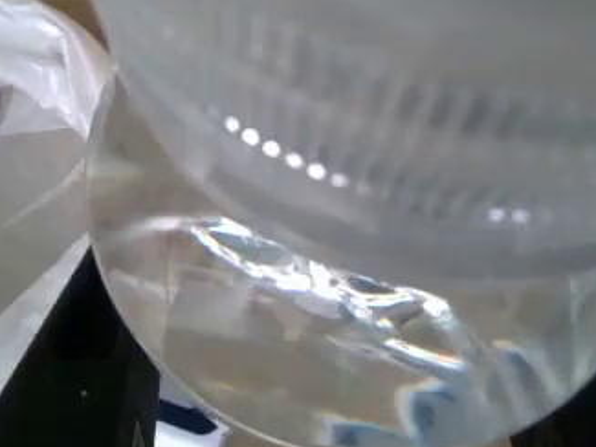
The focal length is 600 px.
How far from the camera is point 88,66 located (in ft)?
1.31

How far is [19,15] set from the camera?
1.294ft

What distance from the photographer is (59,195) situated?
45.0 cm

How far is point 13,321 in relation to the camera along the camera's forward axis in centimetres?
34.8

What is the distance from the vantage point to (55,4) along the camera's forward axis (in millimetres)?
467
